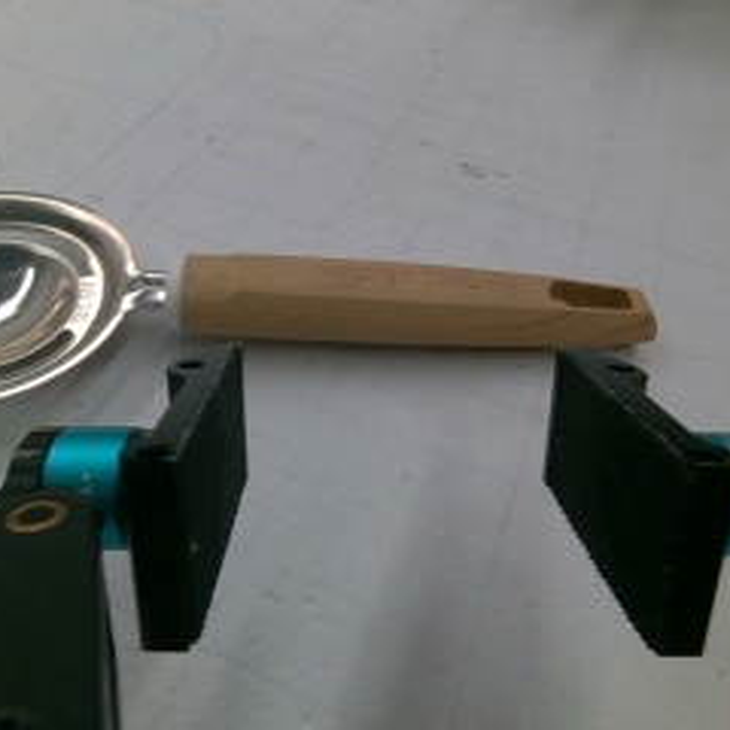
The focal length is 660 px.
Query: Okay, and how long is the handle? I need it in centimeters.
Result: 11.7
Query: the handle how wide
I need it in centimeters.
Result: 2.0
